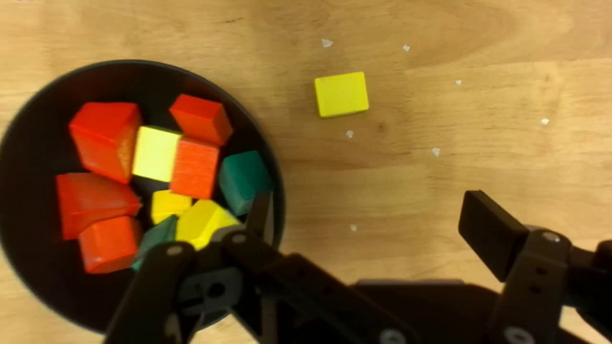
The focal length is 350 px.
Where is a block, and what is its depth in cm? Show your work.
Location: (195, 167)
Opposite edges: (189, 196), (200, 141)
Apparent size = √((200 - 189)² + (196 - 141)²) = 56 px
Actual size ≈ 3.7 cm
Distance = focal length · actual size / apparent size = 350 · 3.7 / 56 = 23.1 cm
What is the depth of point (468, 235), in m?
0.15
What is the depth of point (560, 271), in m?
0.09
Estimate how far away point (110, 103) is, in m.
0.23
